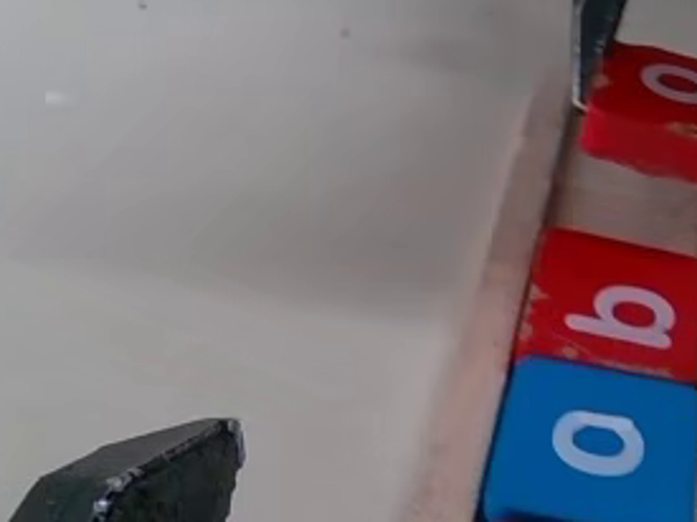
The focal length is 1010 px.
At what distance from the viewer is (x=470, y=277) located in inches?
7.77

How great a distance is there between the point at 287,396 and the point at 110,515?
0.330 feet

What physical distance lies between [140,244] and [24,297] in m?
0.024

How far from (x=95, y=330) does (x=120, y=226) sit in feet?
0.093

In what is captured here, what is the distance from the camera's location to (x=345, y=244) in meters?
0.205

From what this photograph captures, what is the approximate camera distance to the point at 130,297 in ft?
0.641

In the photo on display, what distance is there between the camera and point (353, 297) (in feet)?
0.637

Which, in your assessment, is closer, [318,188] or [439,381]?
[439,381]

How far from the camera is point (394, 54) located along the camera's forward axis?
256mm

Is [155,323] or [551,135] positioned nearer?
[155,323]

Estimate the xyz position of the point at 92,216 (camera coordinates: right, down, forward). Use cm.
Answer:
(-5.1, -0.8, 21.3)

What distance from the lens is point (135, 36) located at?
0.862 ft

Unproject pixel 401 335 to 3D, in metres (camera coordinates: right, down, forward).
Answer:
(0.010, 0.014, 0.186)

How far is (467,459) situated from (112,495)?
3.44 inches

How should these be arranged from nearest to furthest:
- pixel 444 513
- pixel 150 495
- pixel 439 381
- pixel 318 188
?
pixel 150 495, pixel 444 513, pixel 439 381, pixel 318 188

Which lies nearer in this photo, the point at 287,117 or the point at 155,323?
the point at 155,323

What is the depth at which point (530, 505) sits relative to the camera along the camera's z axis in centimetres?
14.3

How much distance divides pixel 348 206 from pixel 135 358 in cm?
5.6

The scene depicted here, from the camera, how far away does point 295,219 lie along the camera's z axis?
211 millimetres

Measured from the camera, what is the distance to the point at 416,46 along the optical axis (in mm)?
259

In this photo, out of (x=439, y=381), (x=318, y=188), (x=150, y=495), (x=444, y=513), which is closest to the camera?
(x=150, y=495)

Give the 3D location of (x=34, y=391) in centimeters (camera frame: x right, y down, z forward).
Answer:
(-5.3, 2.3, 17.9)
